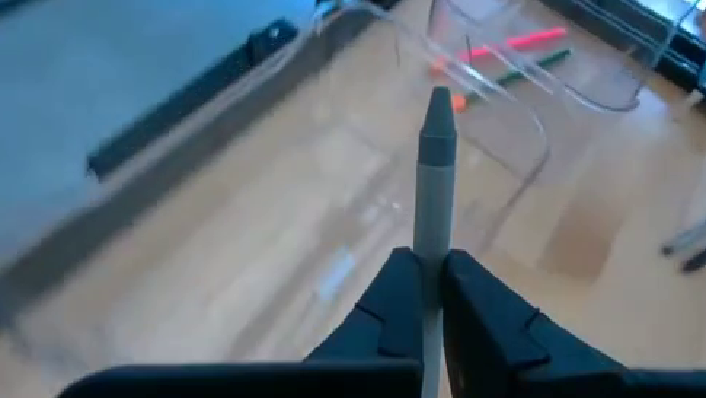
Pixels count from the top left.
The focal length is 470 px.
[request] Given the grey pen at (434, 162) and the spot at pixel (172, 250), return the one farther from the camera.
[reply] The spot at pixel (172, 250).
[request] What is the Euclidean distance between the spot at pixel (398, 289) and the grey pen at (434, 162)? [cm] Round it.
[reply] About 3 centimetres.
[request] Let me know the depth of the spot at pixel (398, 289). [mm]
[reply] About 83 millimetres.
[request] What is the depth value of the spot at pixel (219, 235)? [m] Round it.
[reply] About 0.33 metres.
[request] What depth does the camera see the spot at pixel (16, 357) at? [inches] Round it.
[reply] About 11 inches.
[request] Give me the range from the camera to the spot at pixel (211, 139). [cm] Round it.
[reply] About 35 centimetres.
